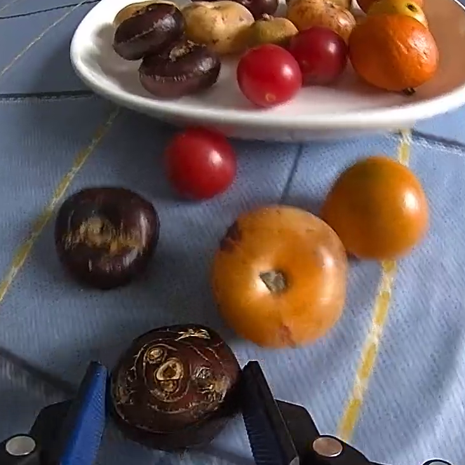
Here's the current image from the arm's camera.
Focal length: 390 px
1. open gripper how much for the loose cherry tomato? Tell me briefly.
Approximately 28 millimetres.
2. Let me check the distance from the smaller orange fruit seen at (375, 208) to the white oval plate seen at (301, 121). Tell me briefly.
That's roughly 42 millimetres.
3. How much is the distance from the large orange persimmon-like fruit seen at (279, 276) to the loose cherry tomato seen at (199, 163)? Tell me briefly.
Looks like 62 millimetres.
